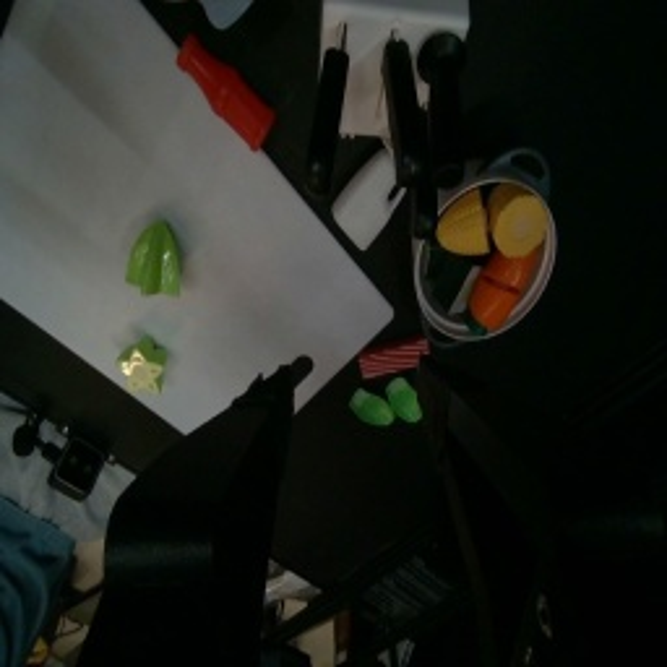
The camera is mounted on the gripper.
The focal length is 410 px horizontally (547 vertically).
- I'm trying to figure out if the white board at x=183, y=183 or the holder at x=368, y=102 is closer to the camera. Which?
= holder
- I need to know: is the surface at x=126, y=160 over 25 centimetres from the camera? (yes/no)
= yes
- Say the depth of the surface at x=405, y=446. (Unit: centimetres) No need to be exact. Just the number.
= 52
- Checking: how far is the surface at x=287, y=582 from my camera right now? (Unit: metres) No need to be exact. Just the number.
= 0.69
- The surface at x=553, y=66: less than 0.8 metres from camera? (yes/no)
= yes
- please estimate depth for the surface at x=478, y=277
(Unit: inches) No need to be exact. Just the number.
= 14
